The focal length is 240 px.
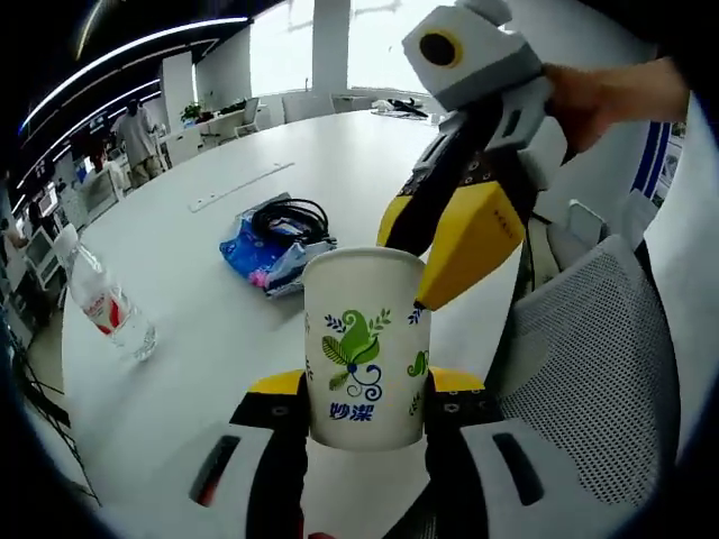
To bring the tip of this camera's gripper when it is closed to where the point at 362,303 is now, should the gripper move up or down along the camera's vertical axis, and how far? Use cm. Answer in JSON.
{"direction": "up", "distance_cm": 3.7}

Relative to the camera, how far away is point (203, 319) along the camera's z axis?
226mm

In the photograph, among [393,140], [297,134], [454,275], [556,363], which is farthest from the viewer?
[297,134]

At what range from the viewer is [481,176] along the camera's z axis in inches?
2.93

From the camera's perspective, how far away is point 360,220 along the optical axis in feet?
1.21

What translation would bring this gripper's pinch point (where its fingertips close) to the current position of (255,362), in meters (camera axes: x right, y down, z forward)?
(-0.105, 0.041, 0.074)

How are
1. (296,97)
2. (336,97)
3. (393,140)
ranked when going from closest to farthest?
(393,140)
(296,97)
(336,97)

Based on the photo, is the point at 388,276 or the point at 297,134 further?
the point at 297,134

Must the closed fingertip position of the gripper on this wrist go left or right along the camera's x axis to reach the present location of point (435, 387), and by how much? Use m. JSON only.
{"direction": "right", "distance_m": 0.031}

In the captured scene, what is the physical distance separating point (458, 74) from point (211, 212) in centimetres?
47.0

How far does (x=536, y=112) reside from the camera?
2.48 inches

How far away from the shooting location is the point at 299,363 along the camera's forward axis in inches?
7.99

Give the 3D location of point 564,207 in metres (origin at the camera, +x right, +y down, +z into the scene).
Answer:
(1.896, -0.577, 1.622)

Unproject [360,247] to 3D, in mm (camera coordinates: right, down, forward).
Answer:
(-3, -8, 94)

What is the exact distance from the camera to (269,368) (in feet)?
0.64

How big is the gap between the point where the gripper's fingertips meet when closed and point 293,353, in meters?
0.11

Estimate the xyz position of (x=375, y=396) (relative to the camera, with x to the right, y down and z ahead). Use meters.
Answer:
(0.003, 0.048, 0.079)

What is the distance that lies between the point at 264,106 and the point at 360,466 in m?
3.95

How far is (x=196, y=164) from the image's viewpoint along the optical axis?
0.66m

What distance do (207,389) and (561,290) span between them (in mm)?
376

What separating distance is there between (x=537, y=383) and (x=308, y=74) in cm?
394.2

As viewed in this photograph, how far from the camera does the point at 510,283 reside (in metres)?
0.28

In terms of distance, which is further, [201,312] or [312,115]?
[312,115]

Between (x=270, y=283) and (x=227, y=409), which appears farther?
(x=270, y=283)

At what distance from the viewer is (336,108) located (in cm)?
208.6

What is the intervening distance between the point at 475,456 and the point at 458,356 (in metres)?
0.18

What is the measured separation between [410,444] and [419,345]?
4.6cm
